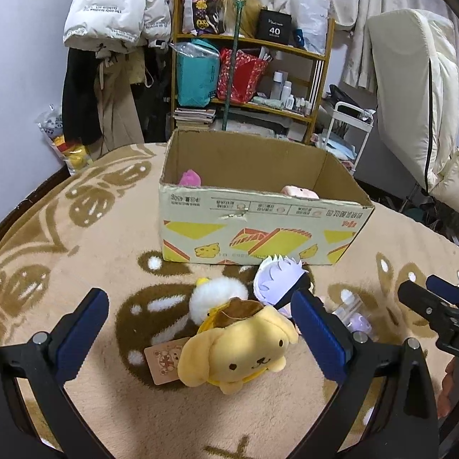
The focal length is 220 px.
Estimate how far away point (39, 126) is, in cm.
75.5
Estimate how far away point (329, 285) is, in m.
0.256
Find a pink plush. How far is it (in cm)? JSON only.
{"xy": [190, 178], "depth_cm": 29.9}
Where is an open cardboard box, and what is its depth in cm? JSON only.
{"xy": [260, 234], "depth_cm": 22.6}
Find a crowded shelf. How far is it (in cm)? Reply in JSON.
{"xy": [284, 112], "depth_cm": 86.9}
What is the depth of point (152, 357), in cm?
18.5
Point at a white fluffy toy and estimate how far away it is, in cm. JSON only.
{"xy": [216, 298], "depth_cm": 19.8}
